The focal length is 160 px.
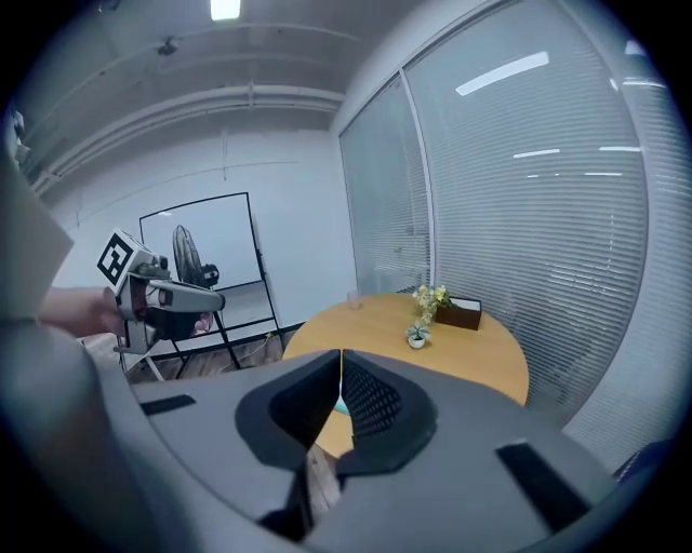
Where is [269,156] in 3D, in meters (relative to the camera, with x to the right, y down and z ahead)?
(-0.913, -1.431, 1.634)

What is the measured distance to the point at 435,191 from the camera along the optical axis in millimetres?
894

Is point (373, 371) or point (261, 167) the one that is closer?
point (373, 371)

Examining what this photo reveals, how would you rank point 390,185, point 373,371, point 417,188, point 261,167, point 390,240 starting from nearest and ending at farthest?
point 373,371 → point 417,188 → point 390,185 → point 390,240 → point 261,167

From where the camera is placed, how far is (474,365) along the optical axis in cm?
44.1

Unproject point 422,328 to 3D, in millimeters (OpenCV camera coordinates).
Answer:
(301, 217, 583)

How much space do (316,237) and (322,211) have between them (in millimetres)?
348

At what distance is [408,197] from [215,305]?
1269 millimetres

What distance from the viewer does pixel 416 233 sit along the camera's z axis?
111.8cm

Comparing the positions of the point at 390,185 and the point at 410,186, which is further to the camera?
the point at 390,185

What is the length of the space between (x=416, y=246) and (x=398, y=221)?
0.868 ft

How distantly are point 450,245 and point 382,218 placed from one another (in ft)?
2.265

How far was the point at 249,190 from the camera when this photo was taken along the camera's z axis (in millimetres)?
1634

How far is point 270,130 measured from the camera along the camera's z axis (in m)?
1.554

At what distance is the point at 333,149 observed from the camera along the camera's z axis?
72.35 inches

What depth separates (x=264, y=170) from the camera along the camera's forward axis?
1.649 meters

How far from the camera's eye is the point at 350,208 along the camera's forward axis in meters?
1.878
